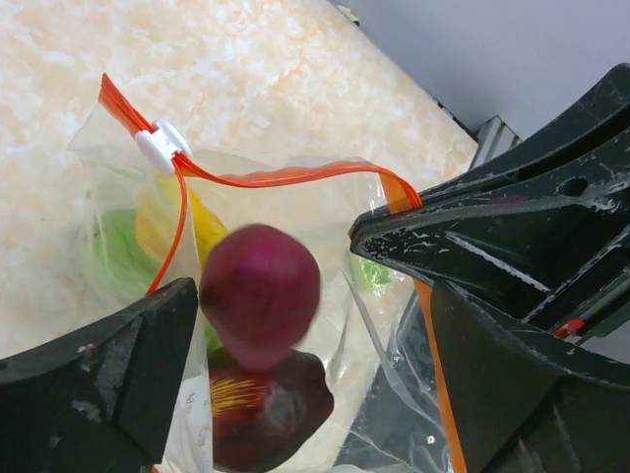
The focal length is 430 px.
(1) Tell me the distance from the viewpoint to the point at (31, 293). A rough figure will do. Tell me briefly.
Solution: The estimated depth of the point at (31, 293) from the camera is 31 cm.
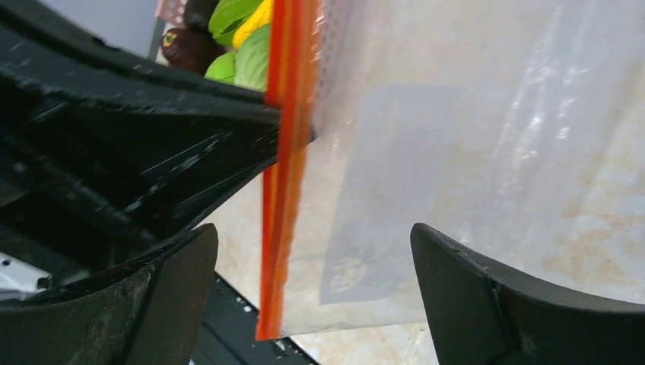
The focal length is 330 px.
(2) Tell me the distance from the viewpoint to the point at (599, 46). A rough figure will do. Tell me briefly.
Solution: The estimated depth of the point at (599, 46) from the camera is 26 cm.
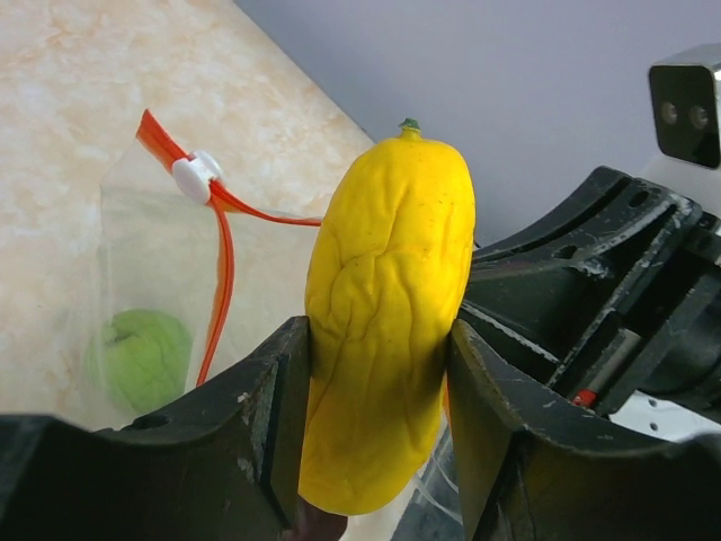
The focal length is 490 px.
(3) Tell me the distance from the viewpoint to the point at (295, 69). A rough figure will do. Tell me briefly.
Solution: The estimated depth of the point at (295, 69) from the camera is 62 cm.
